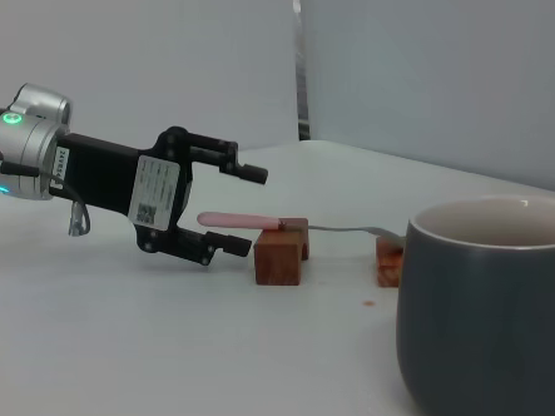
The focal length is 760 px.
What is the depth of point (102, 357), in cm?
42.5
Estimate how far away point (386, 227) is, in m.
0.622
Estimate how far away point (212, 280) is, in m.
0.531
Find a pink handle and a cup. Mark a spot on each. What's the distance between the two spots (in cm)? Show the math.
Pink handle: pixel (211, 218), depth ≈ 54.3 cm
Cup: pixel (506, 316), depth ≈ 30.1 cm
Offset in the image plane ≈ 12.3 cm
Depth offset = 54.3 - 30.1 = 24.2 cm
Straight-line distance = √(offset in the image plane² + depth offset²) = √(12.3² + 24.2²) = 27.1 cm
